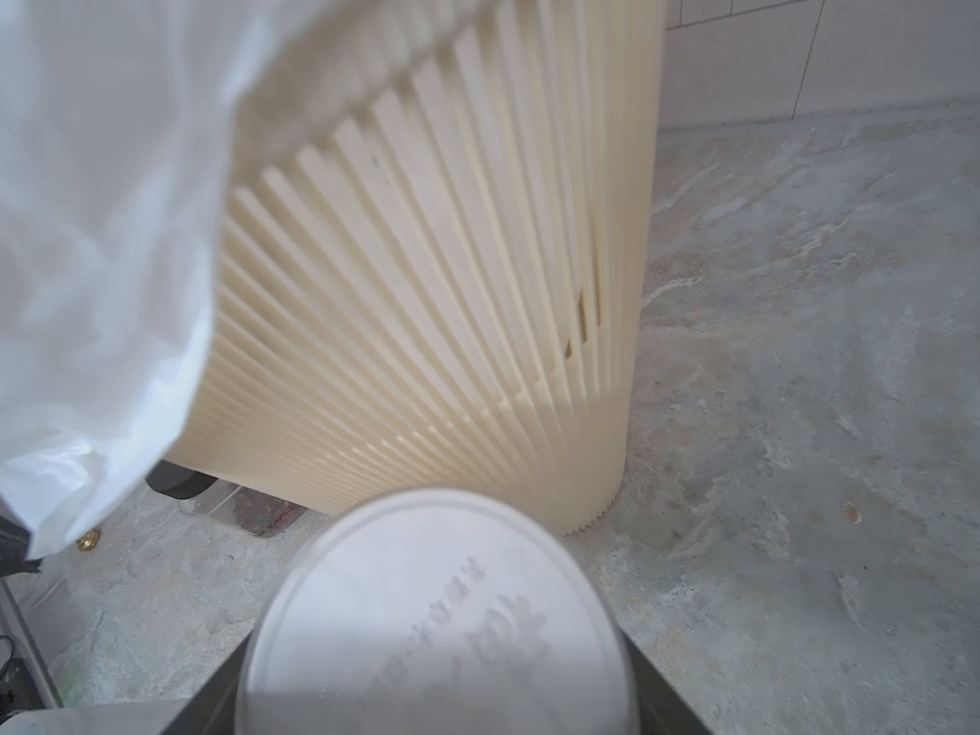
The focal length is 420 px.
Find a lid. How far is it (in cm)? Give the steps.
Location: (435, 627)
Endpoints: (263, 615), (609, 615)
Apparent span = 609 - 263 = 346 px
Physical span ≈ 5.8 cm
Distance = focal length × physical span / apparent span = 420 × 5.8 / 346 = 7.0 cm
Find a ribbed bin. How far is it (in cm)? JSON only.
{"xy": [430, 266], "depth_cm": 7.4}
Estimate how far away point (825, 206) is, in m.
0.320
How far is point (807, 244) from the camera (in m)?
0.312
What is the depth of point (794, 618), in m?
0.223
